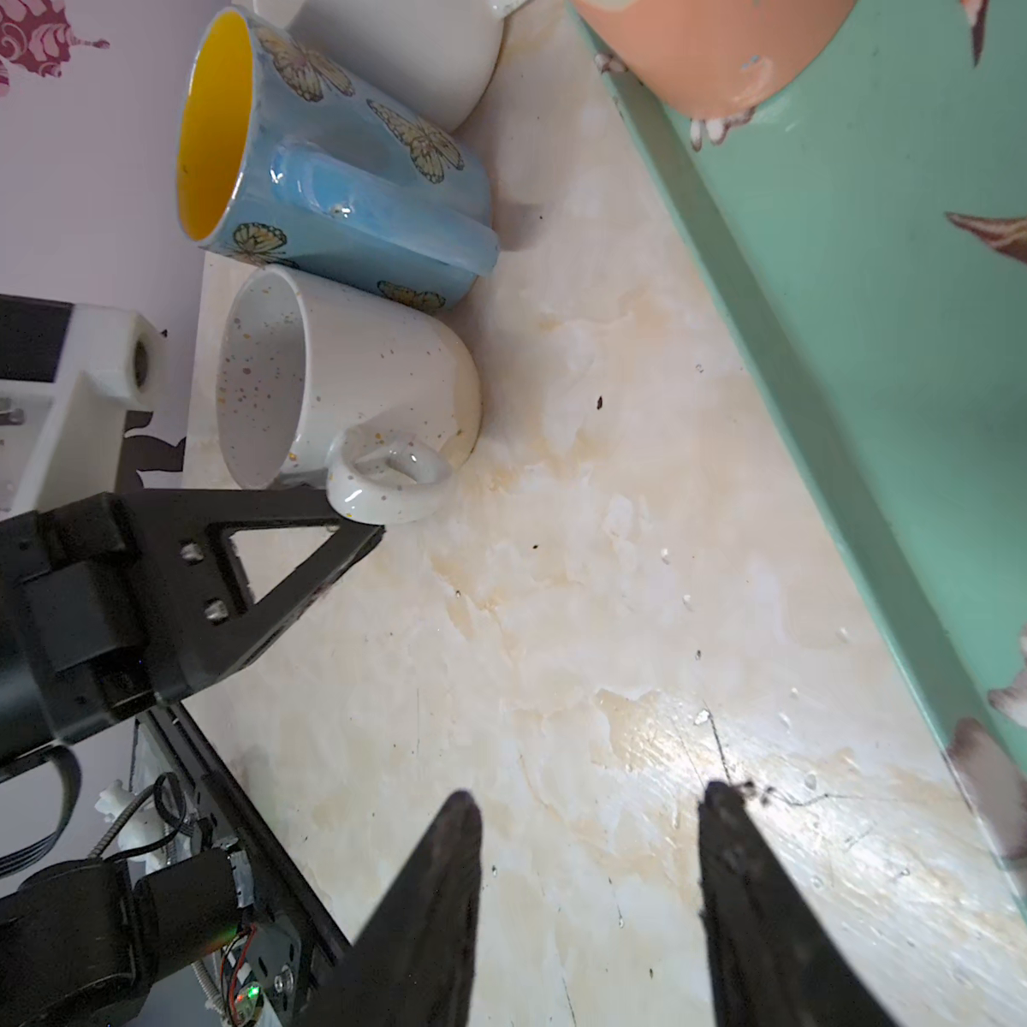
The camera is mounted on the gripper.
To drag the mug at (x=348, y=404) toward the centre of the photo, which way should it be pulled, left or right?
right
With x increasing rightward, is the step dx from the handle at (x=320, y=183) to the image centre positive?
yes
